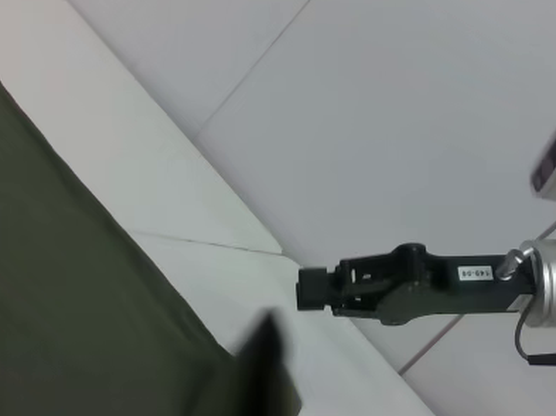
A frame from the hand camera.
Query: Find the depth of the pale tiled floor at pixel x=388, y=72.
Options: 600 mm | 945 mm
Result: 945 mm
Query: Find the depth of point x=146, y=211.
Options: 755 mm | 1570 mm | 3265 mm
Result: 755 mm
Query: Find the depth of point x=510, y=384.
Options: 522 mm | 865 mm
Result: 865 mm
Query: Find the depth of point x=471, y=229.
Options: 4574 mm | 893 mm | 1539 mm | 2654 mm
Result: 893 mm
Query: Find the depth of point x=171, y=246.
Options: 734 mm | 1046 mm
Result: 734 mm
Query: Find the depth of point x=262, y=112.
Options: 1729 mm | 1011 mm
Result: 1011 mm
